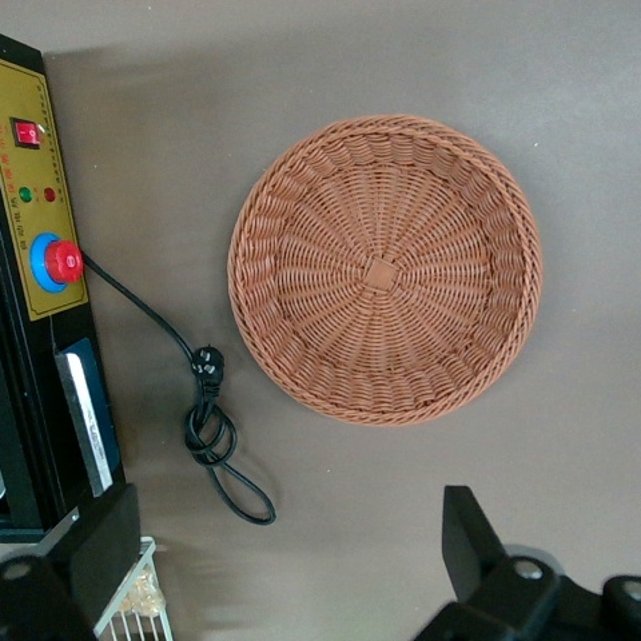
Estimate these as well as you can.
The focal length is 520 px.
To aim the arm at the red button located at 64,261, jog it 24.2 cm left and 6.0 cm up.
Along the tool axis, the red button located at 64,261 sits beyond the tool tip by 34.4 cm.
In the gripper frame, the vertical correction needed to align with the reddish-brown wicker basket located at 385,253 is 6.6 cm up.
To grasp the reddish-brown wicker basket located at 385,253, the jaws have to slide right.
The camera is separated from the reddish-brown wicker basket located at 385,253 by 51.6 cm.
